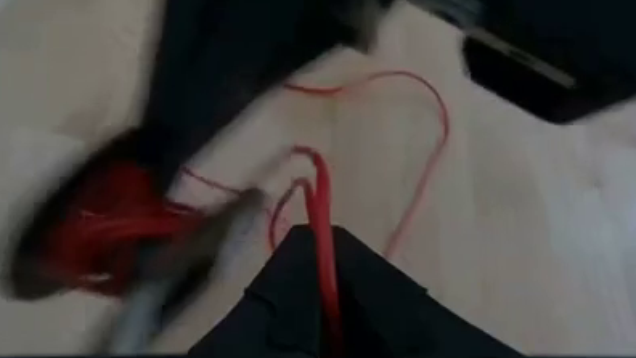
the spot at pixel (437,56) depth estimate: 14.6 inches
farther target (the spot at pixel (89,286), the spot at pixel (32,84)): the spot at pixel (32,84)
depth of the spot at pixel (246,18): 5.0 inches
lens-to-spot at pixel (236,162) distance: 11.1 inches
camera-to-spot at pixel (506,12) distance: 4.6 inches
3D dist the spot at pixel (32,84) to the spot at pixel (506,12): 10.1 inches
